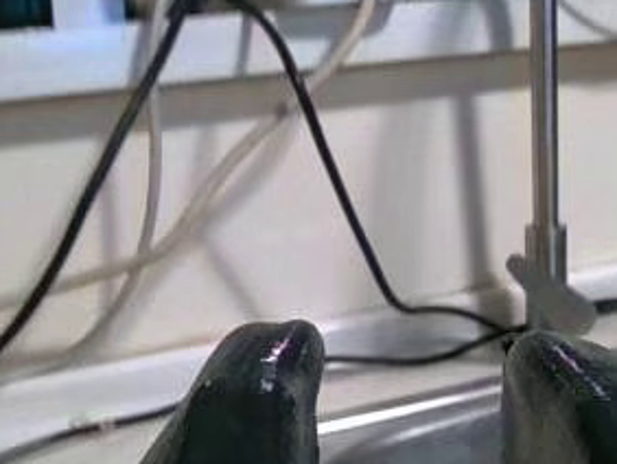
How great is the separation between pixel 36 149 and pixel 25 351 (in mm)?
121

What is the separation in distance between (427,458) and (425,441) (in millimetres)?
11

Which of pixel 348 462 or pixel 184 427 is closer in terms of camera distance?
pixel 184 427

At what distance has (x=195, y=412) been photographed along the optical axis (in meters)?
0.08

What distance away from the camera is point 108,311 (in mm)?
543

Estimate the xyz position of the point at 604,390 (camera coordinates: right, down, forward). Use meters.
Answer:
(0.027, 0.015, 0.079)

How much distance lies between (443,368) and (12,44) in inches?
12.78

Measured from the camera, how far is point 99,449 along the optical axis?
50.9 centimetres

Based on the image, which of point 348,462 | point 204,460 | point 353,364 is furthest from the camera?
point 353,364

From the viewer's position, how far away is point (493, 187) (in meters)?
0.61

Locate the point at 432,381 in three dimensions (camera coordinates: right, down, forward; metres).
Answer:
(0.079, 0.097, 0.561)

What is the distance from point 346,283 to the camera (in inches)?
23.39

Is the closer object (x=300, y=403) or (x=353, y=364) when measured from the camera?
(x=300, y=403)

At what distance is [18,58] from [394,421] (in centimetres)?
28.9

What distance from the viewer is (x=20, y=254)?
515mm

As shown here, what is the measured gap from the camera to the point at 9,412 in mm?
529

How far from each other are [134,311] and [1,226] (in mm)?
95

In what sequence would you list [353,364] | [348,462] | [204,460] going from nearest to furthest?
[204,460] → [348,462] → [353,364]

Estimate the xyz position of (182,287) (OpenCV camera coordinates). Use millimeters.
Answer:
(-78, 36, 559)

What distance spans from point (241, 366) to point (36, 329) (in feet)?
1.57

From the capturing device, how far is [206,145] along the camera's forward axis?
54.9 centimetres

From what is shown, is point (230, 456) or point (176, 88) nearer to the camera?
point (230, 456)

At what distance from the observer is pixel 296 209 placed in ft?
1.88
